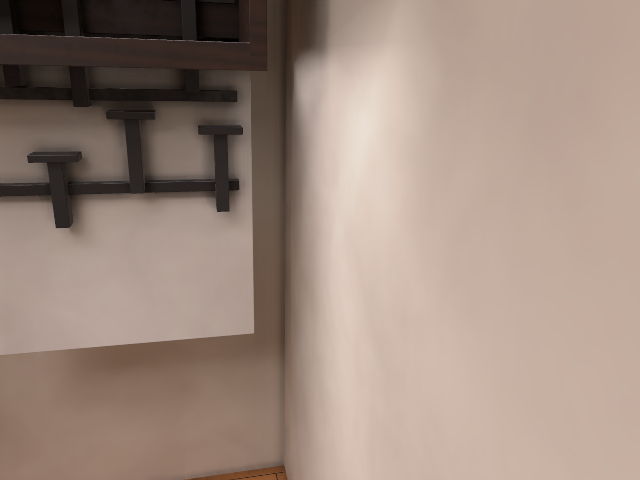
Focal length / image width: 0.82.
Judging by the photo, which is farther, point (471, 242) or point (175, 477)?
point (175, 477)

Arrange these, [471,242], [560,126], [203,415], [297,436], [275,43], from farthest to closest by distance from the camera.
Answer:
[203,415] > [297,436] > [275,43] > [471,242] > [560,126]

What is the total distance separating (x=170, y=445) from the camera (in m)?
2.187

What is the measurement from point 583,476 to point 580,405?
2.49 inches

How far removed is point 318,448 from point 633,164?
4.601ft

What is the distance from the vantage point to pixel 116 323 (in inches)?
63.46

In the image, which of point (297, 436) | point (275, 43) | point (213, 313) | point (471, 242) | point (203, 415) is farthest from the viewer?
point (203, 415)

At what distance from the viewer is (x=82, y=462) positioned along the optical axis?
6.952 feet

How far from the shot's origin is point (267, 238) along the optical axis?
2008 mm

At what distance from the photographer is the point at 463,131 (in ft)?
2.127

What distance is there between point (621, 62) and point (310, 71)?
1136 millimetres

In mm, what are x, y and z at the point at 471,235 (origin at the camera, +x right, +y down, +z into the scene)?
(184, -5, 641)

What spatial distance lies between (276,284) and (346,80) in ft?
3.613

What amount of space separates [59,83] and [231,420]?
1.467 meters

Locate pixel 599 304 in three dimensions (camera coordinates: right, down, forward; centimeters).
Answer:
(23.3, 5.4, 44.0)

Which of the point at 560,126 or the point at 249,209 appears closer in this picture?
the point at 560,126

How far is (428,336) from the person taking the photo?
2.552ft

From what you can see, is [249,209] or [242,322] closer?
[249,209]

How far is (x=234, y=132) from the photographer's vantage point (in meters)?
1.450

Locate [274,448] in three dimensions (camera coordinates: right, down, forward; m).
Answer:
(-0.199, 0.910, 2.309)

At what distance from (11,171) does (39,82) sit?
0.822 ft

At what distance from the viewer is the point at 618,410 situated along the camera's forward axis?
1.395 ft

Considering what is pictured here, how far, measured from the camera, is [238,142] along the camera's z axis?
1.529 metres
